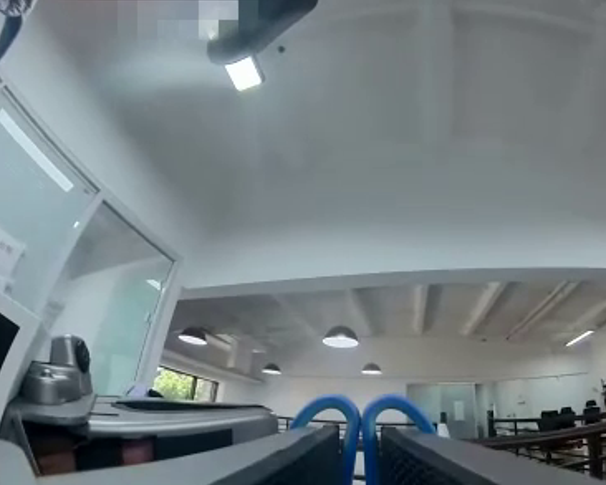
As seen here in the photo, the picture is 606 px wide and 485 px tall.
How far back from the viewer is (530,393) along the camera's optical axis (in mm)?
4156

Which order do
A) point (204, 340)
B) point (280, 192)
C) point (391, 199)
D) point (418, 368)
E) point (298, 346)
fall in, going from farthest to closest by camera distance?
point (298, 346)
point (418, 368)
point (204, 340)
point (280, 192)
point (391, 199)

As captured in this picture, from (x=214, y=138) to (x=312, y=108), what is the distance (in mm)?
1126

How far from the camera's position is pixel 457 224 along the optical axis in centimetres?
181.5

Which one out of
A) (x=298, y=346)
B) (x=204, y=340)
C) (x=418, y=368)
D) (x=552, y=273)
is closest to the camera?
(x=552, y=273)

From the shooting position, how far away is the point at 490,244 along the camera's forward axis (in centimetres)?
159.5

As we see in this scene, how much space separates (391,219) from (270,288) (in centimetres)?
121.9

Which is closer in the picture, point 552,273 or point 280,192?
point 552,273

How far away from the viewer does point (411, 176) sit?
2.33m

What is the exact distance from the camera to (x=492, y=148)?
225.0 centimetres

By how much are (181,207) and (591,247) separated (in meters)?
3.87

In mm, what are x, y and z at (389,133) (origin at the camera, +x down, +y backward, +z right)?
(-1206, -2564, 869)

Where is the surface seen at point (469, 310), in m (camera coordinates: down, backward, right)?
(1.476, -4.851, 3.889)

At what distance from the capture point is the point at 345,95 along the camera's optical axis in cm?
238.9

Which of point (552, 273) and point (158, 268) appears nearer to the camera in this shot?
point (552, 273)

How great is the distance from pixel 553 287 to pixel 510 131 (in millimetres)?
3689

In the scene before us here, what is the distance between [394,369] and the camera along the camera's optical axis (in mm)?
5982

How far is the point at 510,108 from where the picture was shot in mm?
1911

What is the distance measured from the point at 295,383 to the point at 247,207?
5.94 m

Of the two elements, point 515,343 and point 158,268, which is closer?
point 158,268

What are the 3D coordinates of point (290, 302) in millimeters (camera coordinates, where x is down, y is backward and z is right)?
(1321, -5583, -306)

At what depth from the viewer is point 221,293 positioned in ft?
8.00

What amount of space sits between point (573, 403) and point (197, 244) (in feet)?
31.23
